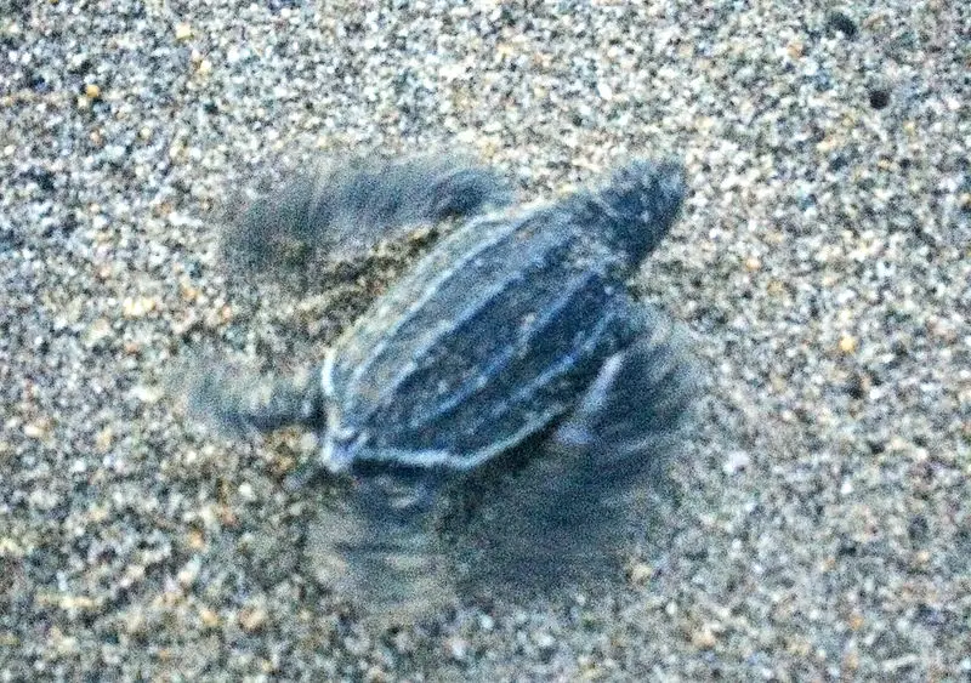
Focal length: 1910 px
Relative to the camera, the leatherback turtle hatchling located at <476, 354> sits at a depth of 0.315 m.
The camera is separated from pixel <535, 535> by 0.333 m.
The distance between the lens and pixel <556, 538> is 0.332 m.
